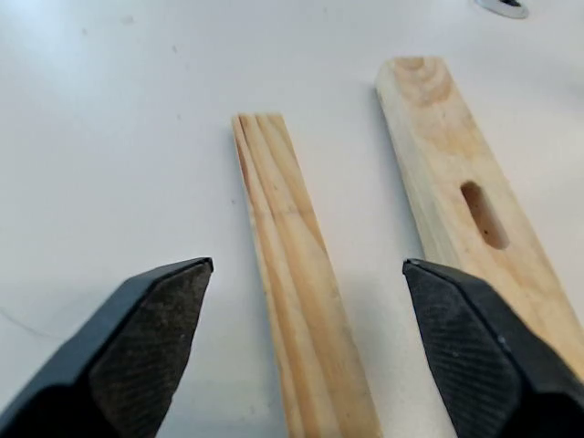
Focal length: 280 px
1. Estimate the distance between the camera and the surface at (342, 254). [millimetres] Answer in a sentence.
Looking through the camera, the surface at (342, 254) is about 118 millimeters away.
2. Looking at this photo, what's the depth of the thin crossbar near (297, 274)? [millimetres] Answer in a sentence.
Looking through the camera, the thin crossbar near (297, 274) is about 105 millimeters away.
3. What distance separates the surface at (402, 423) from the camera? [millimetres] Answer in a sentence.
Relative to the camera, the surface at (402, 423) sits at a depth of 93 millimeters.
4. What depth would a depth sensor at the camera report for the surface at (435, 374)? [millimetres] Answer in a sentence.
The camera sees the surface at (435, 374) at a depth of 78 millimeters.
5. whether the surface at (343, 310) is farther from the viewer than the surface at (406, 96)
no
6. Using depth, how far is the surface at (435, 374) from the thin crossbar near (297, 274)? [millimetres] Answer in a sentence.
distance from the surface at (435, 374) to the thin crossbar near (297, 274) is roughly 53 millimeters
7. Quick check: how far is the surface at (402, 423) from the surface at (547, 306)? [millimetres] Answer in a sentence.
Going straight from the surface at (402, 423) to the surface at (547, 306) covers 69 millimeters.
